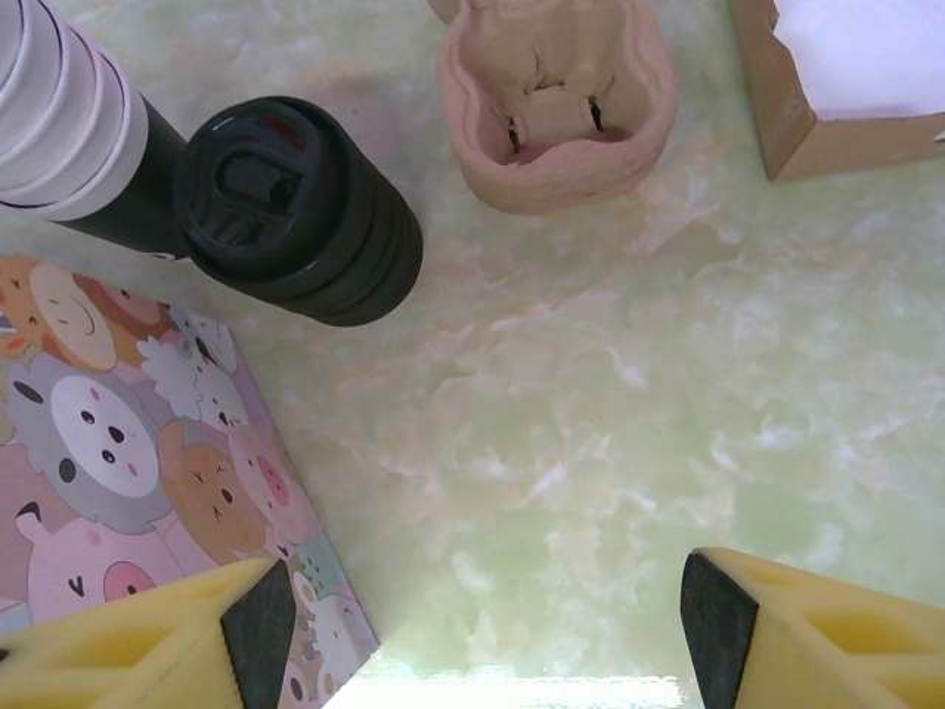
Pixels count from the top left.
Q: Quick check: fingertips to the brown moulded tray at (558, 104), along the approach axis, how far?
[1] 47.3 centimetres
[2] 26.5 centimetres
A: 2
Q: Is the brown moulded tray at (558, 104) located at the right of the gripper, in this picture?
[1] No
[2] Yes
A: 2
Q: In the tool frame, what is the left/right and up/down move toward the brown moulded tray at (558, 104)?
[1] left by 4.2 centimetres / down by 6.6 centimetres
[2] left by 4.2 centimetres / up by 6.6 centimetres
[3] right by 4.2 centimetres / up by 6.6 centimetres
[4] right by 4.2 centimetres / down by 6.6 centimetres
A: 3
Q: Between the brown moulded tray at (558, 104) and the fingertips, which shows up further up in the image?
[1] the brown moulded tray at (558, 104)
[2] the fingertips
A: 1
